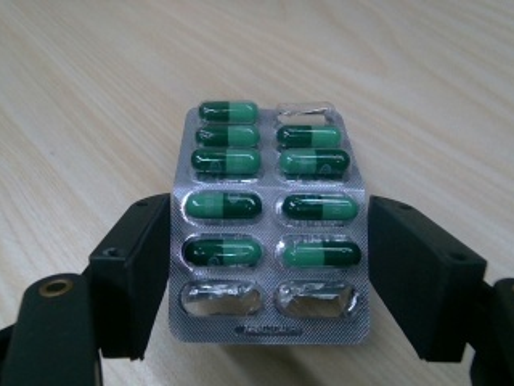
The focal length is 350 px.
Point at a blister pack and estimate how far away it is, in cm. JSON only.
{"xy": [267, 217], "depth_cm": 8.4}
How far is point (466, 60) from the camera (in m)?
0.152
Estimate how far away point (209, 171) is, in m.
0.088
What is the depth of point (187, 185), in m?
0.087
